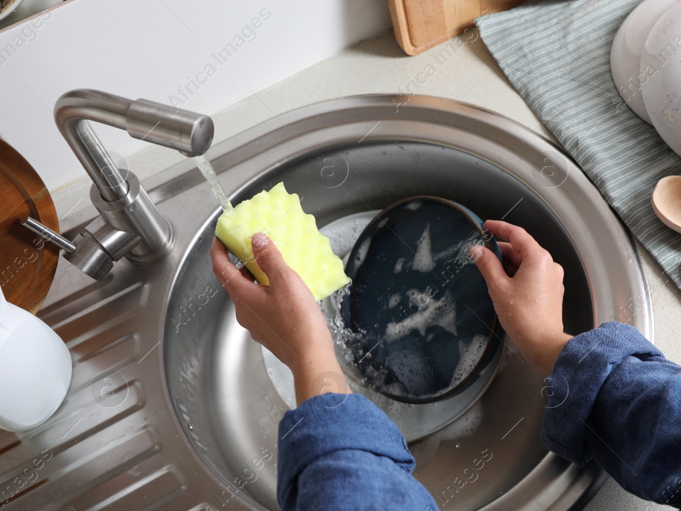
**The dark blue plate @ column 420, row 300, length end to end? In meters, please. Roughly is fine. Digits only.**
0.21

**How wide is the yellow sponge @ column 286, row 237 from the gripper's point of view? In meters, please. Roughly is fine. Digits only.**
0.08

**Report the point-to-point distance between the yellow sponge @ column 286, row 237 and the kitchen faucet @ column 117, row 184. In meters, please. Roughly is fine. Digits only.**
0.14

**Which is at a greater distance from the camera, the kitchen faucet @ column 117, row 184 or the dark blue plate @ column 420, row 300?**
dark blue plate

